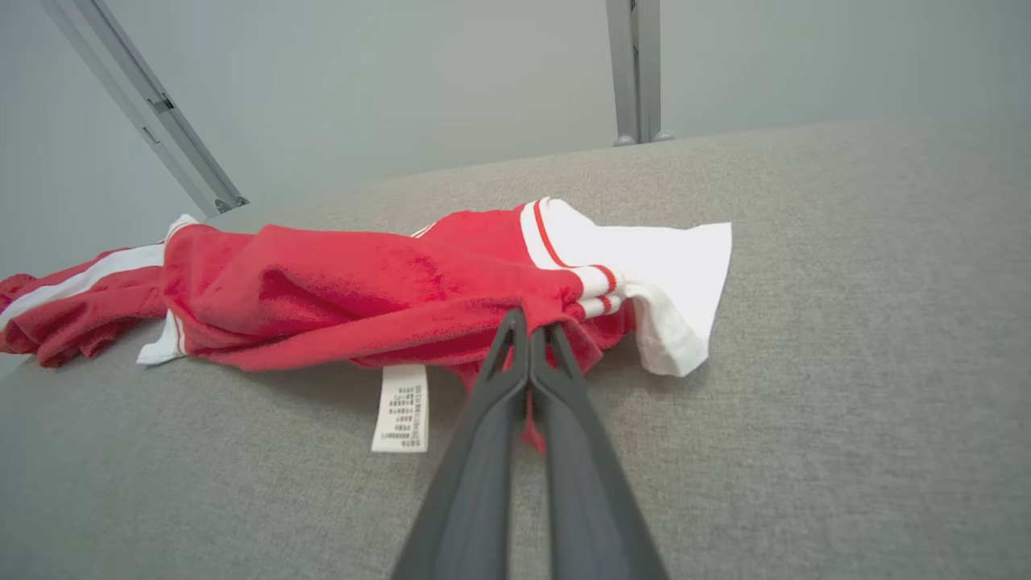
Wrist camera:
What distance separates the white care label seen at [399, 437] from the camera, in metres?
Depth: 0.135 metres.
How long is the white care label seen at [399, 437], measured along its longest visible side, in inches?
I'd say 1.2 inches.
